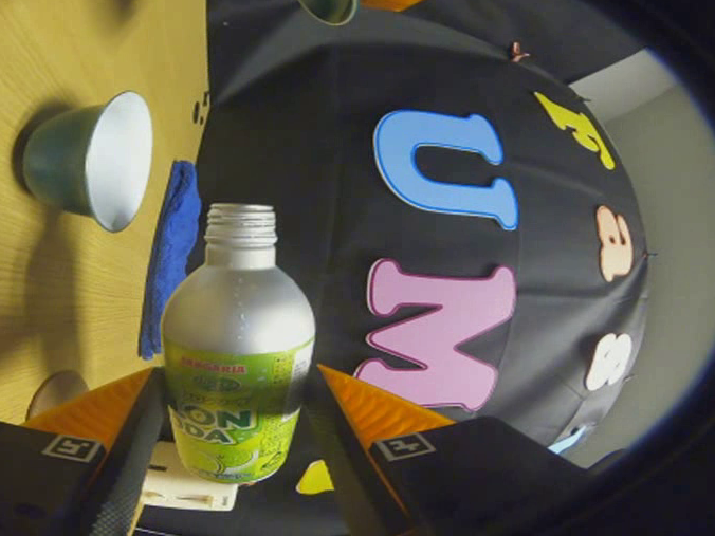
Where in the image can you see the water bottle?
[241,339]

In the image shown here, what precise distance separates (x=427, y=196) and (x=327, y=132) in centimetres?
25.1

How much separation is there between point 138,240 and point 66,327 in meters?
0.17

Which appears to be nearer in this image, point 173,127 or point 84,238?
point 84,238

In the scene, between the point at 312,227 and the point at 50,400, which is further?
the point at 312,227

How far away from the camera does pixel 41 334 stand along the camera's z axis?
11.3 cm

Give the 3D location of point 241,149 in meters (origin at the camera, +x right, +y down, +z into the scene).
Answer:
(-0.214, -0.271, 0.569)

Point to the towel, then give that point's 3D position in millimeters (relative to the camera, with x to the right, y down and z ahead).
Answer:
(169, 255), at (-237, -19, 359)

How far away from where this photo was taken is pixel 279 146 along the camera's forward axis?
586 millimetres

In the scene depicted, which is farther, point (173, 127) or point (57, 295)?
point (173, 127)

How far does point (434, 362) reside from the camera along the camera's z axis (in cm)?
56.8

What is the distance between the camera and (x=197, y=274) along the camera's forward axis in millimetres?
112

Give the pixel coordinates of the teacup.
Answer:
[91, 160]

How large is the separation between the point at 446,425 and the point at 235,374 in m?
0.08

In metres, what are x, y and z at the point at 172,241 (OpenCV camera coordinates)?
(-0.238, -0.040, 0.367)

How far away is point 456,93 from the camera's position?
1.961ft

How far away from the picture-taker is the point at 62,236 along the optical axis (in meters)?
0.13

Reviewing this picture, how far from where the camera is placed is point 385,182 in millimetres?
603

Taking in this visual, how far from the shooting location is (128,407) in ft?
0.27

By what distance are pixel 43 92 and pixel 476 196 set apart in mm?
711
